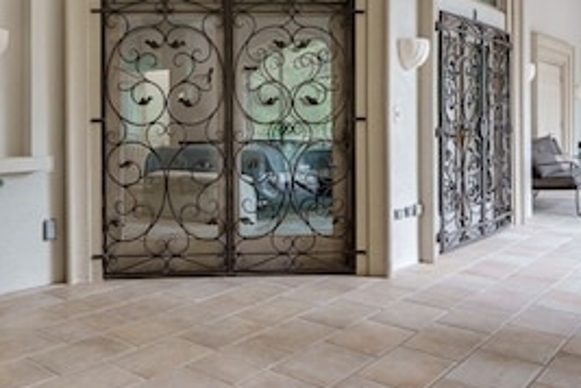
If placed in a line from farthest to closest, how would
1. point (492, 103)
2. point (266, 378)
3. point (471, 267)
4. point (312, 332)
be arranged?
point (492, 103)
point (471, 267)
point (312, 332)
point (266, 378)

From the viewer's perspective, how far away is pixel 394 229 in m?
4.67

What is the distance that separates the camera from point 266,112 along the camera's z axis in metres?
4.38

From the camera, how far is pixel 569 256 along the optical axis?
544 centimetres

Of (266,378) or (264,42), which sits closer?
(266,378)

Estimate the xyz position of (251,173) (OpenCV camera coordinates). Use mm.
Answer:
(-288, -155, 4445)

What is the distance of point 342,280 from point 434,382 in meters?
1.63

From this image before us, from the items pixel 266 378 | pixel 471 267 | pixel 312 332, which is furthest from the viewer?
pixel 471 267

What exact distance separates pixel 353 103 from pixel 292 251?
3.64 ft

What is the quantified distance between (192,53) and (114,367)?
2.17 m

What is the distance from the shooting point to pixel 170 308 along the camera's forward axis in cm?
371

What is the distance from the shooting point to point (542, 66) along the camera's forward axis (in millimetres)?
9952

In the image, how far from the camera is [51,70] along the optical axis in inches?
153

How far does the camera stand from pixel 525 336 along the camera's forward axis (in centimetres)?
348

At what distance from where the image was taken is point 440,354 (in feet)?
10.5

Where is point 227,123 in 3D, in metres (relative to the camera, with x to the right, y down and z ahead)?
(-0.44, -0.49, 4.30)

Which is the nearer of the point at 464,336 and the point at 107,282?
the point at 464,336

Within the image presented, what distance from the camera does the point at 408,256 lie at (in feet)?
16.0

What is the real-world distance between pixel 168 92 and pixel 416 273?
2115mm

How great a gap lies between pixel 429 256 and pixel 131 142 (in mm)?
2360

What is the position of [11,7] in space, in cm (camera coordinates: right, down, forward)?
(-174, -115, 370)

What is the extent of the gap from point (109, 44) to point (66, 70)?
0.34 meters
